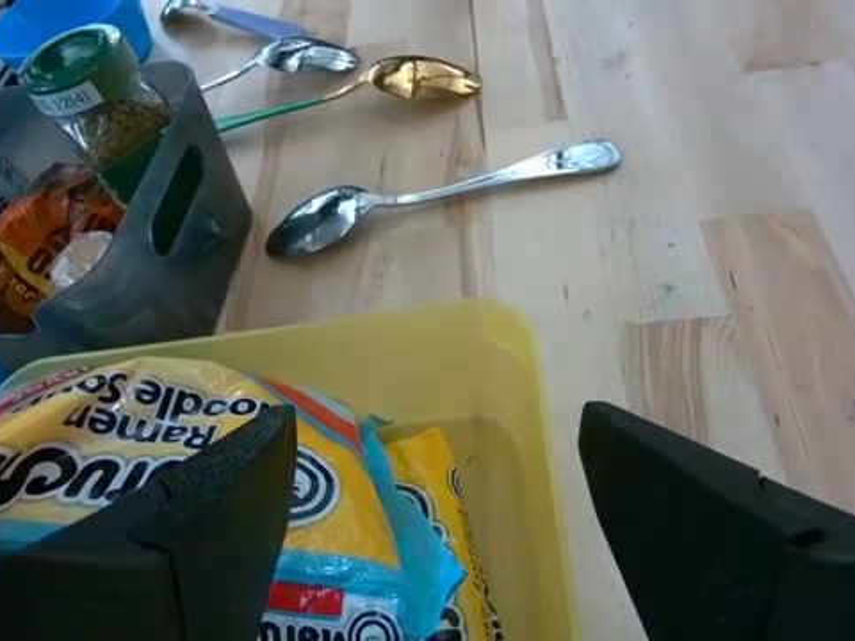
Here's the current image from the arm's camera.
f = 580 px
Q: If this image were projected onto a thin screen and watched from behind the screen, would the gold spoon at (408, 77) appear to the right or left of the green-lidded jar at (81, 77)?
A: left
Q: Pushed sideways the long way to the frame's border, which border does the ramen noodle packet at (59, 444) hit, left or right?
A: right
Q: To put a marker next to the gold spoon at (408, 77) on the side farthest from the ramen noodle packet at (59, 444), should it go on the left or right of the gold spoon at (408, 77) in the photo?
A: right
Q: Answer true or false: the silver spoon at (325, 216) is to the left of the green-lidded jar at (81, 77).
A: false
Q: With a gradient filter shading the lower part of the frame, which of the green-lidded jar at (81, 77) or the ramen noodle packet at (59, 444) receives heavier shading?
A: the ramen noodle packet
